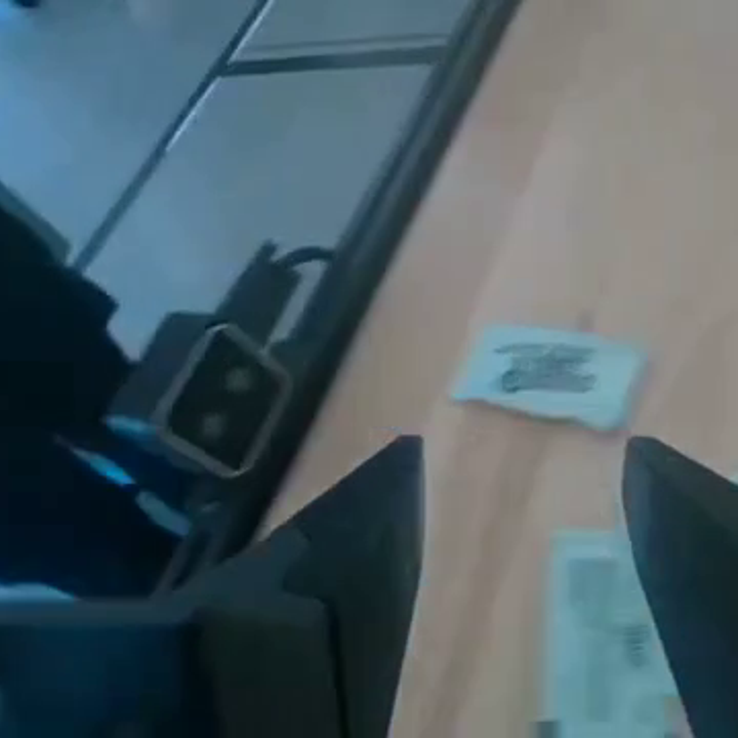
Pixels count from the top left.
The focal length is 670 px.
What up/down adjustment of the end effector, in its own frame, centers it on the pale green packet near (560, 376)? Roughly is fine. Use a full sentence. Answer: The TCP, moving up or down in gripper coordinates to center on the pale green packet near (560, 376), needs to go 0.03 m down.
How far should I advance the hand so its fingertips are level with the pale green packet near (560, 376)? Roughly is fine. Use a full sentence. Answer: The approach depth from the fingertips to the pale green packet near (560, 376) is about 0.12 m.
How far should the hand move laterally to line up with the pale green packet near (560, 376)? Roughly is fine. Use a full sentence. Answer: In the left-right direction, the pale green packet near (560, 376) is displaced from the claw by 0.02 m to the right.
